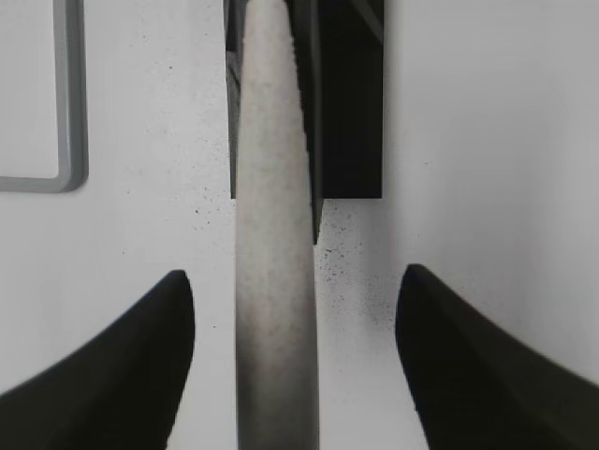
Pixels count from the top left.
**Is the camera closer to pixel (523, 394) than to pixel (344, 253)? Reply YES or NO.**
YES

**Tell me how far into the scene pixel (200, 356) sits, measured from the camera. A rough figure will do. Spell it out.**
twenty-six centimetres

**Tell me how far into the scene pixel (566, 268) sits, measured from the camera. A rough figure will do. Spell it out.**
twenty-four centimetres

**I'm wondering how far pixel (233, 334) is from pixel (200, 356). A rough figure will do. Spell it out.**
two centimetres

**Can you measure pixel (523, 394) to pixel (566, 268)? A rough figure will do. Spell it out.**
twenty centimetres

